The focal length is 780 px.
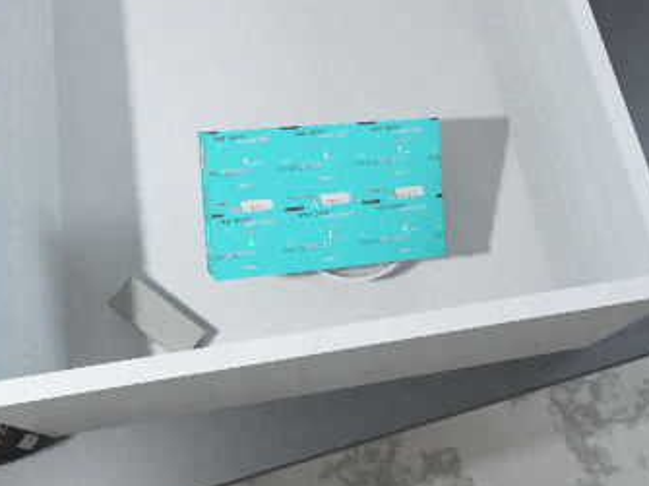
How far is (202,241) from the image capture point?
61.7 centimetres

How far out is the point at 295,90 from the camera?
0.661 m

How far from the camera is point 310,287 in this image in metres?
0.609

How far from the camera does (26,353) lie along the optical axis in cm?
48.8

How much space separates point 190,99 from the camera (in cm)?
65.4

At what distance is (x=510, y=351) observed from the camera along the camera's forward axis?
556 millimetres

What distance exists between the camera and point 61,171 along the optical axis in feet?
2.068

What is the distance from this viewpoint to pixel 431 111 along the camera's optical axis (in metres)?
0.659

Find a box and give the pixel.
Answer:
[320, 196]

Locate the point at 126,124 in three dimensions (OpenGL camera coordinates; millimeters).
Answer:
(-166, 99, -645)

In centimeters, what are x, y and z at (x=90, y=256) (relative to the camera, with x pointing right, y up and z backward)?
(-18.3, -1.0, -61.0)
